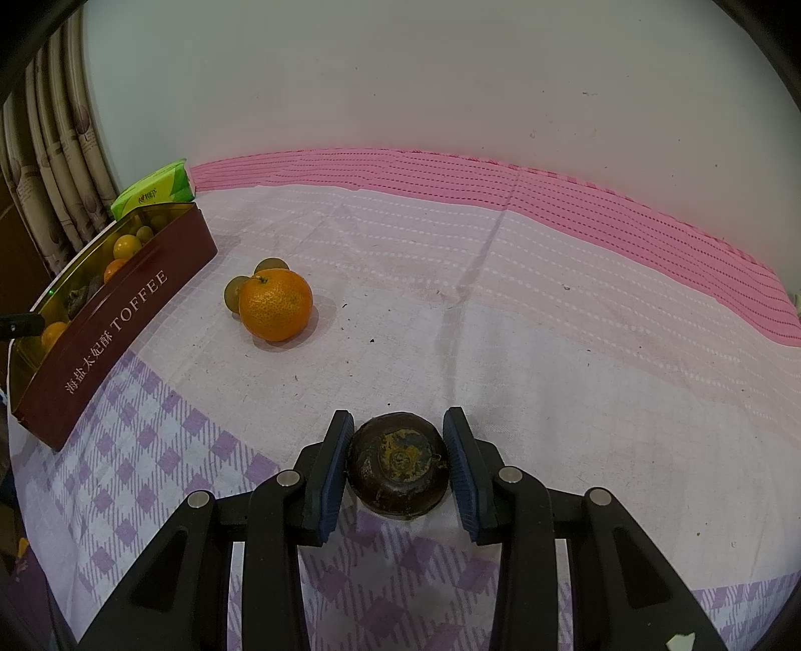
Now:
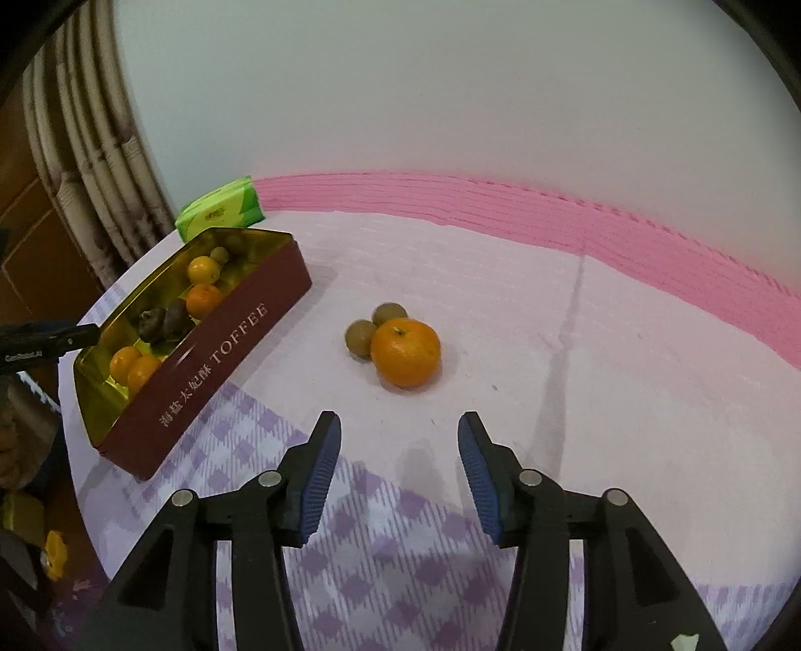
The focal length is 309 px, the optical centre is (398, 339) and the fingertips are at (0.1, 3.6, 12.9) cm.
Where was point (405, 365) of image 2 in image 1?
[264, 314]
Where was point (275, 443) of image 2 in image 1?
[153, 405]
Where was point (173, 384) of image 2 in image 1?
[77, 351]
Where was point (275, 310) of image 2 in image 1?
[175, 277]
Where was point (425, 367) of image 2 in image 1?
[287, 317]
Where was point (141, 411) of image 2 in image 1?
[49, 378]
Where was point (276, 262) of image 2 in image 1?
[177, 229]
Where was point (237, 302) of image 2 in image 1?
[137, 269]
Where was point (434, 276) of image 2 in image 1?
[334, 237]
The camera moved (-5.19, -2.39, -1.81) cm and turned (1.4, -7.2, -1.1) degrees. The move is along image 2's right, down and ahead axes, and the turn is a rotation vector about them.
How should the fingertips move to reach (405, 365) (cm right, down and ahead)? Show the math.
Same point in image 1: (264, 314)
Lens distortion: too large to triangulate
Depth ≈ 17.1 cm
Right of the camera = (x - centre x) * depth / focal length = (405 - 398) * 17.1 / 309 = 0.4 cm
Down from the camera = (y - centre y) * depth / focal length = (365 - 339) * 17.1 / 309 = 1.4 cm
From the fingertips = (right, down, depth) - fingertips = (0.4, 1.4, 17.1) - (0.1, 3.6, 12.9) = (0.3, -2.2, 4.2) cm
If I closed now, would that point be between the fingertips? no
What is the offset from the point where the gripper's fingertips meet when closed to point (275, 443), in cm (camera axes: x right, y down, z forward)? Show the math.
Same point in image 1: (153, 405)
Lens distortion: too large to triangulate
Depth ≈ 17.0 cm
Right of the camera ≈ -7.5 cm
Down from the camera ≈ 6.3 cm
From the fingertips = (right, down, depth) - fingertips = (-7.5, 6.3, 17.0) - (0.1, 3.6, 12.9) = (-7.6, 2.7, 4.1) cm
If I closed now, would that point be between the fingertips? no
